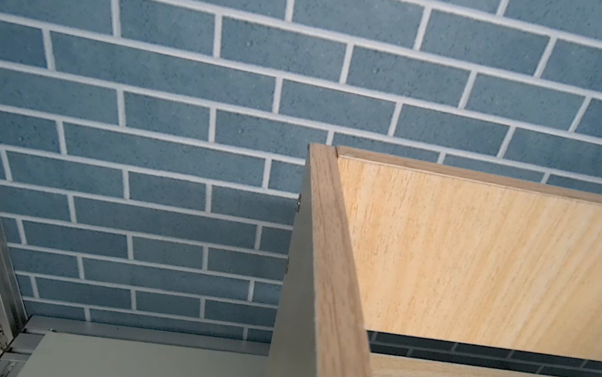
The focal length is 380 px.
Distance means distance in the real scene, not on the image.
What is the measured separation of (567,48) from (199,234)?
1.423 feet

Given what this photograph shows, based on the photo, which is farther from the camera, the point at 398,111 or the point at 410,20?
the point at 398,111

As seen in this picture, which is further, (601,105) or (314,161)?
(601,105)

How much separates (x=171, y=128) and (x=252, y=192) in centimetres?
10.7

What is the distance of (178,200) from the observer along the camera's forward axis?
1.474 ft

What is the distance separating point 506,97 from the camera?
1.260ft

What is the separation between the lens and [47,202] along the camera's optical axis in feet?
1.492

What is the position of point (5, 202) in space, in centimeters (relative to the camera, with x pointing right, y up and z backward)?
(-33.9, -1.6, -45.5)

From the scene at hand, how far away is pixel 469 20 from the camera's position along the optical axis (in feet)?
1.160

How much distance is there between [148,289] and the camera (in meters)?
0.510

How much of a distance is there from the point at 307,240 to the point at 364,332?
0.034 m

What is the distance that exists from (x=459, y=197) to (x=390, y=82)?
0.256m

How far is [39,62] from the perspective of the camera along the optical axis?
0.382m

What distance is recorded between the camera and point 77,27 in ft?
1.203

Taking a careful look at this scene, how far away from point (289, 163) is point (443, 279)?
275 mm

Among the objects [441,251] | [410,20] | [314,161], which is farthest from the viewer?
[410,20]

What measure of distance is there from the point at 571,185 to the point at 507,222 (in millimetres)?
354

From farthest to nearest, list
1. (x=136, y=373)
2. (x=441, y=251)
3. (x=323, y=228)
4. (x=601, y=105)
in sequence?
(x=136, y=373), (x=601, y=105), (x=441, y=251), (x=323, y=228)

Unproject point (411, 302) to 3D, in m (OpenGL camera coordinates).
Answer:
(0.052, -0.050, -0.174)

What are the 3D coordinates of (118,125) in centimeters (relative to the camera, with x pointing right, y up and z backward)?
(-18.9, 6.0, -41.0)

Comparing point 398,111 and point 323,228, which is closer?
point 323,228

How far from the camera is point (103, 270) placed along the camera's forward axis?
1.635ft

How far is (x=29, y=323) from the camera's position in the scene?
515 millimetres
